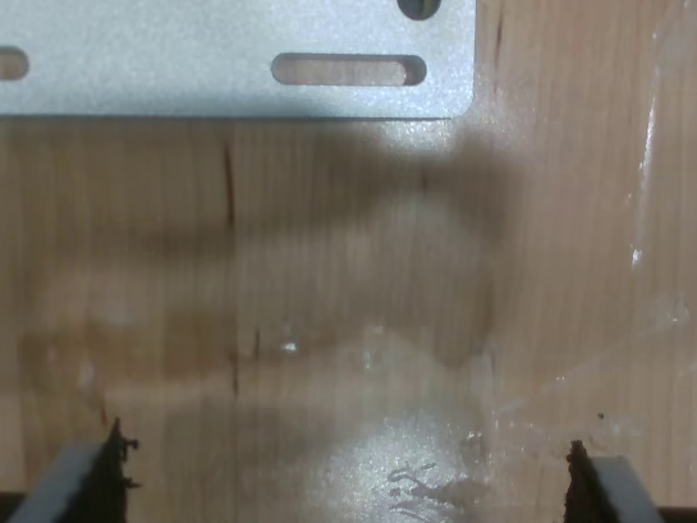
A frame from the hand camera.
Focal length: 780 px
depth reading for the slotted metal plate at (201, 36) (inches) = 6.0
the spot at pixel (596, 296) observed depth (inches) = 7.2
the spot at pixel (152, 344) distance to camera (inches) = 6.6
range the slotted metal plate at (201, 36) to the spot at pixel (554, 235) (inches) = 3.5
